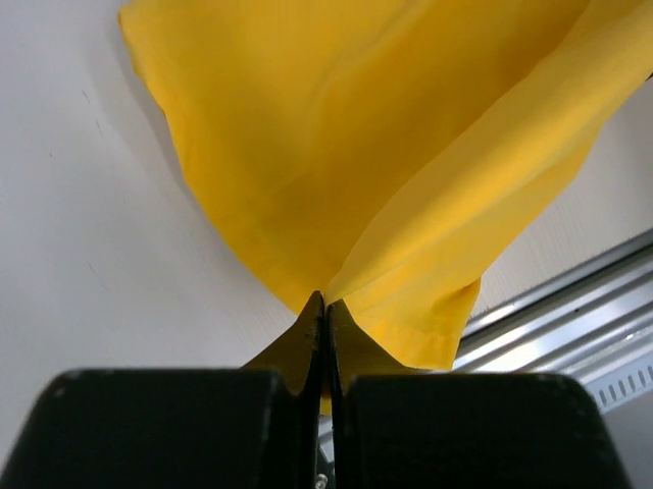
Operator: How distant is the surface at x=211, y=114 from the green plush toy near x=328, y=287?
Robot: This image doesn't seem to have a green plush toy in it.
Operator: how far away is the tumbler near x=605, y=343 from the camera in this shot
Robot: I don't see the tumbler anywhere in the frame.
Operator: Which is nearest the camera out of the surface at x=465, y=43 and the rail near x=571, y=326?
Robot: The surface at x=465, y=43
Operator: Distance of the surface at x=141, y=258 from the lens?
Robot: Roughly 0.342 m
